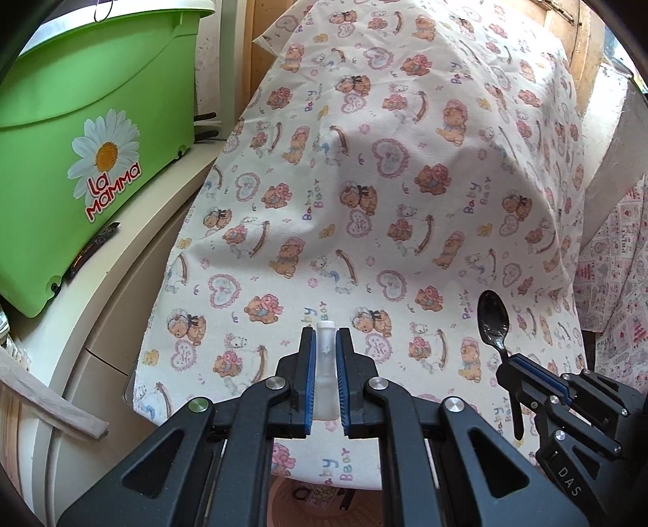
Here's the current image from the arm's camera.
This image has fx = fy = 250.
1. Is the spot at pixel 312,170 farther from the camera than the spot at pixel 160,275, or is it the other way around?
A. the spot at pixel 160,275 B. the spot at pixel 312,170
A.
2. Is the spot at pixel 276,314 farther from the camera than the spot at pixel 386,257, or is it the other way around?
A. the spot at pixel 386,257 B. the spot at pixel 276,314
A.
3. From this vantage point, how far off is the spot at pixel 304,209?
A. 40 centimeters B. 23 centimeters
B.
4. The spot at pixel 349,62 and the spot at pixel 337,287: distance?
A. 51 centimeters B. 25 centimeters C. 73 centimeters D. 35 centimeters
B.
5. Depth to the spot at pixel 337,287, please.
A. 24 centimeters B. 42 centimeters C. 73 centimeters
A.
6. What's the depth of the spot at pixel 349,62 in this frame?
A. 20 centimeters B. 60 centimeters C. 35 centimeters
A.
7. If you stretched a string from the spot at pixel 312,170 straight to the spot at pixel 276,314, how long would it be?
A. 14 centimeters B. 9 centimeters
A.
